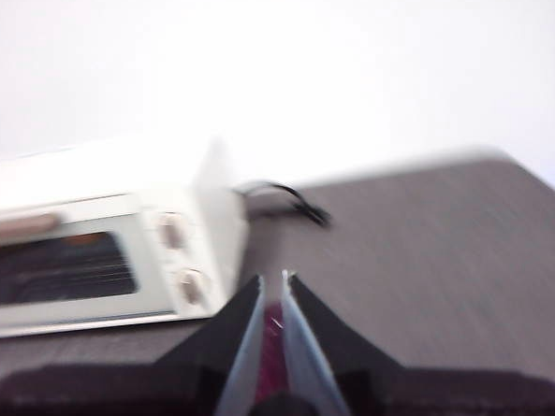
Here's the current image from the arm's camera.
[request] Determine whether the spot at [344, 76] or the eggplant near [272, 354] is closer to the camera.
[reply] the eggplant near [272, 354]
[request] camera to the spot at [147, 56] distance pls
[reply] 738 millimetres
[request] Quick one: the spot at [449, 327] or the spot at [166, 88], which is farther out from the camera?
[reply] the spot at [166, 88]
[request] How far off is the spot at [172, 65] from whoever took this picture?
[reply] 747 millimetres
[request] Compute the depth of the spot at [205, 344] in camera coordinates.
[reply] 86 millimetres
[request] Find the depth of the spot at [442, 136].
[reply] 815 millimetres
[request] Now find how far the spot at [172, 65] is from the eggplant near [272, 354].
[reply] 544 millimetres
